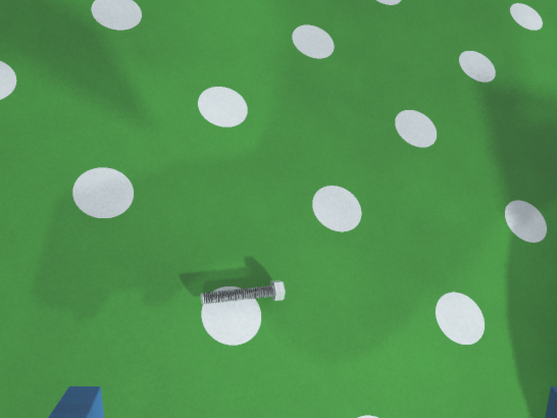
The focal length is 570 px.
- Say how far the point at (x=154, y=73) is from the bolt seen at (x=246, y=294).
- Approximately 75 mm.
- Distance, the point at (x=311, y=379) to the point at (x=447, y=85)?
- The distance is about 121 mm.
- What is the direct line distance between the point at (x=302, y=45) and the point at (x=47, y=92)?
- About 85 mm.
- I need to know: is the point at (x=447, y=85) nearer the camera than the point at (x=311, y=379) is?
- nope
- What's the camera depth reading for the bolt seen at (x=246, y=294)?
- About 143 mm from the camera.
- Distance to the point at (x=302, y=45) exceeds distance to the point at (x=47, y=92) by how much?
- by 37 mm
